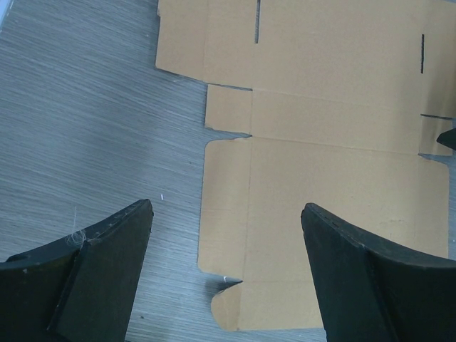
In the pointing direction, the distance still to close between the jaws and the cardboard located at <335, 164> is 0.165 m.
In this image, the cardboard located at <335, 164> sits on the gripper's right.
